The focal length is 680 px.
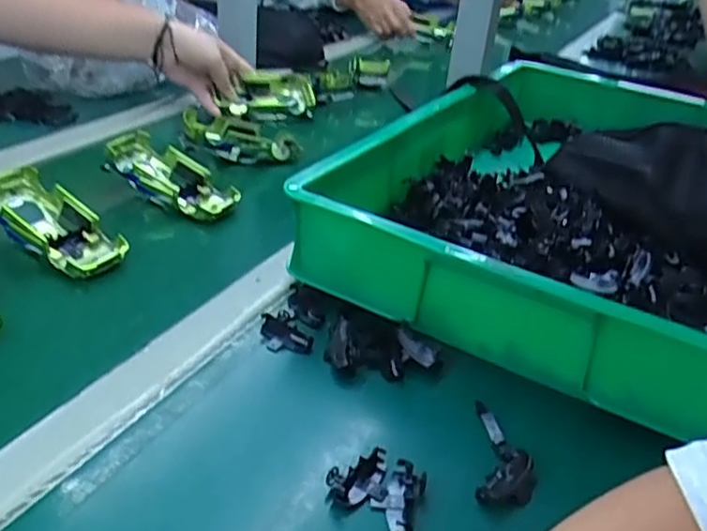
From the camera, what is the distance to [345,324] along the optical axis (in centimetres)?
47.0

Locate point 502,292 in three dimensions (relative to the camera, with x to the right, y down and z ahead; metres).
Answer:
(0.094, 0.017, 0.429)

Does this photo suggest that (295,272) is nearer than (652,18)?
Yes

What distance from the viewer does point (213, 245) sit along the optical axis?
2.074 feet

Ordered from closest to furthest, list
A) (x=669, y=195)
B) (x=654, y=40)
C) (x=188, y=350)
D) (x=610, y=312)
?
(x=610, y=312) < (x=188, y=350) < (x=669, y=195) < (x=654, y=40)

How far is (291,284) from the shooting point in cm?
52.3

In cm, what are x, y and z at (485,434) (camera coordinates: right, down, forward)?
(8.1, 10.4, 41.5)

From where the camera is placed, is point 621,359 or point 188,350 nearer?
point 621,359

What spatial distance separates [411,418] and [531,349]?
9.7cm

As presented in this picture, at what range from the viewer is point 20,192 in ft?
1.90

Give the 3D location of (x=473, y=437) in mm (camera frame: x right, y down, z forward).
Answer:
(73, 105, 413)

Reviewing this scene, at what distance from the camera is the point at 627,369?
414 mm

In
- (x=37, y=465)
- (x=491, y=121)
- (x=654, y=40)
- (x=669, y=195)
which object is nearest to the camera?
(x=37, y=465)

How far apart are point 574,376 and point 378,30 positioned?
99.9 centimetres

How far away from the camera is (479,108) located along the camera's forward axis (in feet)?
2.56

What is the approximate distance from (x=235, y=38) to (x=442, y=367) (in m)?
0.73

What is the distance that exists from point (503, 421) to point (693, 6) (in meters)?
1.79

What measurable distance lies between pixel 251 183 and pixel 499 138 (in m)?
0.33

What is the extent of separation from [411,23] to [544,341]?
3.272 feet

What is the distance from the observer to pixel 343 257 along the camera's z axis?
49.2 centimetres

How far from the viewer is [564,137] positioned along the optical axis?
0.88 m

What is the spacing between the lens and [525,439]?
41.1 centimetres

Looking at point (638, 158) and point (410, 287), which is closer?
point (410, 287)
